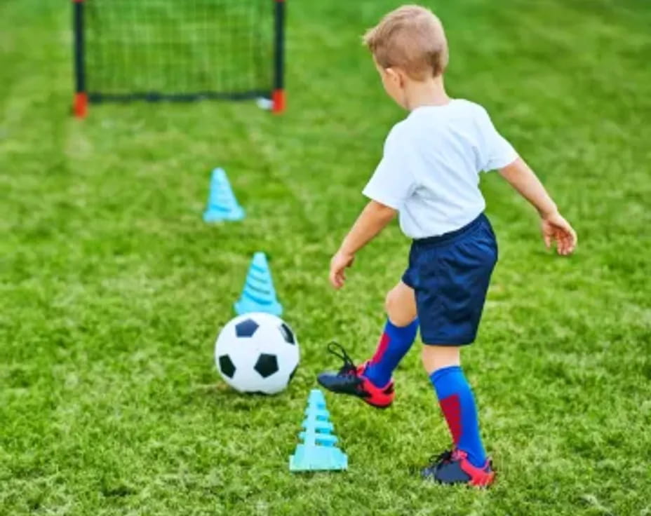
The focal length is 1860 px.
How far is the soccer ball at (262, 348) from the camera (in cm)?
683.7
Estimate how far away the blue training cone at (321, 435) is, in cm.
605.3
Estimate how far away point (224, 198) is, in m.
9.900
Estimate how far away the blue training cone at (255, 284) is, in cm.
792.8
